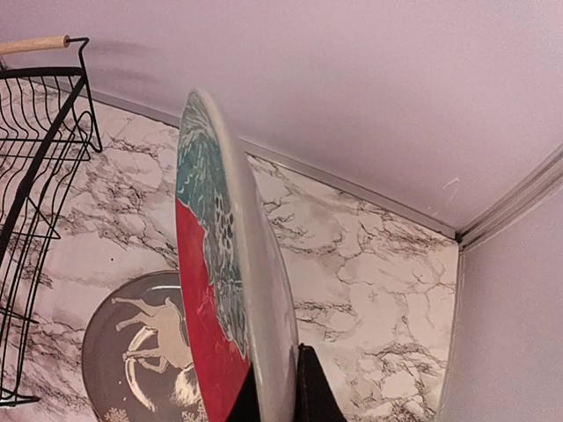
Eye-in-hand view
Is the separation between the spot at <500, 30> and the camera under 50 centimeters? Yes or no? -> yes
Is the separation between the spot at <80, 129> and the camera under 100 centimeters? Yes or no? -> yes
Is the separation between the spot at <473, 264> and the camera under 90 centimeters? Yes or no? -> yes
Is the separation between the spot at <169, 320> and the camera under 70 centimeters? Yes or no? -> yes
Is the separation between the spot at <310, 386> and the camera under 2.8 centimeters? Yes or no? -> no
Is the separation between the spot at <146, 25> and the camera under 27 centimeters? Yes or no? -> no
